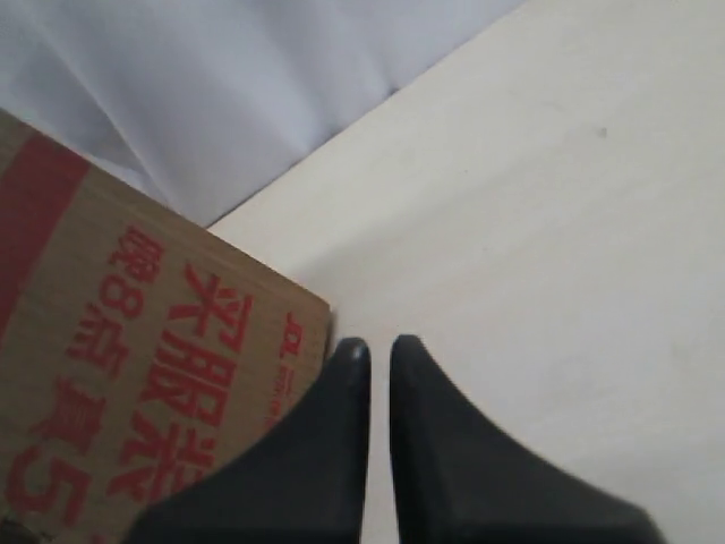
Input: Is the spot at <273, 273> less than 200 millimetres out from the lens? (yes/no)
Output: no
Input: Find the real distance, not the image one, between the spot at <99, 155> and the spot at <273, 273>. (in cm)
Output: About 18.3 centimetres, straight-line.
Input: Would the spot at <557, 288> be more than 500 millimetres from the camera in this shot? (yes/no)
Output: no
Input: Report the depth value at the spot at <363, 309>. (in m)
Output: The depth is 0.265 metres.
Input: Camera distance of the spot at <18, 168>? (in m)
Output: 0.165 metres, roughly.
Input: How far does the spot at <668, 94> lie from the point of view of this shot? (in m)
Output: Estimated at 0.223 metres.
